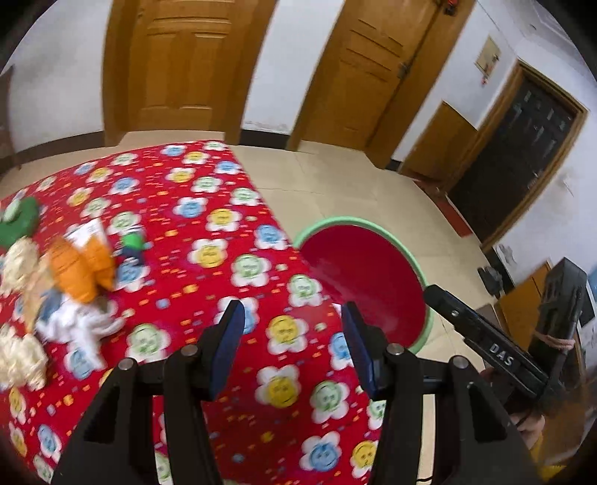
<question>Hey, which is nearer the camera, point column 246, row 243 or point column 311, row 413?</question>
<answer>The closer one is point column 311, row 413.</answer>
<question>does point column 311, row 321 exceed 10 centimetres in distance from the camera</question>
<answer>yes</answer>
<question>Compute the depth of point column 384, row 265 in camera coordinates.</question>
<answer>The camera is 40.7 centimetres from point column 384, row 265.</answer>
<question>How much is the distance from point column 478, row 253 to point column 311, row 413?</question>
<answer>232.7 centimetres</answer>
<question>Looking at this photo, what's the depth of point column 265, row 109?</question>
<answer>127.9 centimetres from the camera.</answer>
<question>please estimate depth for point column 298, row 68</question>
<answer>I'd say 108.5 centimetres.</answer>
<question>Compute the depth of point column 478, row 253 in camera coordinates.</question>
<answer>Looks like 169.5 centimetres.</answer>
